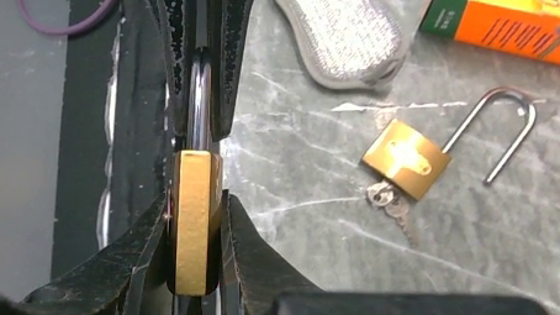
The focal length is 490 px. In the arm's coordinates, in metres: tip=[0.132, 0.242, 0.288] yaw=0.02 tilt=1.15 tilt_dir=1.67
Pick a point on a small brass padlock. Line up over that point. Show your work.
Small brass padlock: pixel (401, 153)
Spot straight below the gripper: (273, 252)
Gap right in the picture: about 0.108 m
Gap up in the picture: about 0.076 m
Picture right, in the arm's axes = (cos(yaw), sin(yaw)) = (cos(0.02), sin(0.02)) = (1.000, 0.020)
Picture up, in the arm's axes = (-sin(yaw), cos(yaw)) = (-0.020, 1.000)
Move = gap right * picture right + gap up * picture up = 0.108 * (1.000, 0.020) + 0.076 * (-0.020, 1.000) = (0.106, 0.078) m
Target = tip + move = (0.132, 0.242) + (0.106, 0.078) = (0.238, 0.320) m
Length of the move = sqrt(0.106^2 + 0.078^2) = 0.132 m
Lined up before the move (within 0.02 m)? 0.132 >= 0.02, so no
